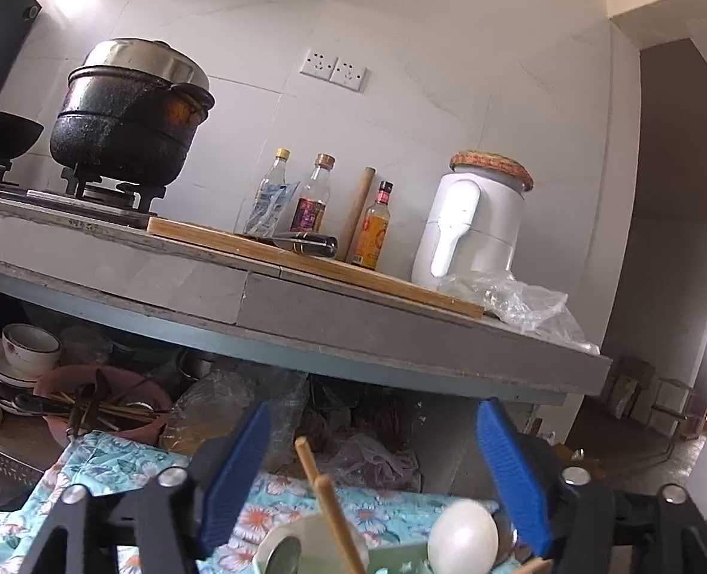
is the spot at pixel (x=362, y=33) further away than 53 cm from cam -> Yep
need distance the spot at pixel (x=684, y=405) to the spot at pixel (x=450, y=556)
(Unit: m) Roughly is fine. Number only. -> 4.16
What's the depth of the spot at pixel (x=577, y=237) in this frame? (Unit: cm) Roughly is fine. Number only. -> 117
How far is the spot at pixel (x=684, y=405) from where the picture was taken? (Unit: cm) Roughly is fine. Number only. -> 246
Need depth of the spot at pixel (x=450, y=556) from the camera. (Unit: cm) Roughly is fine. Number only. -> 17
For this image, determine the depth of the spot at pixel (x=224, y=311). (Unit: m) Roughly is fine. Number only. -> 0.36
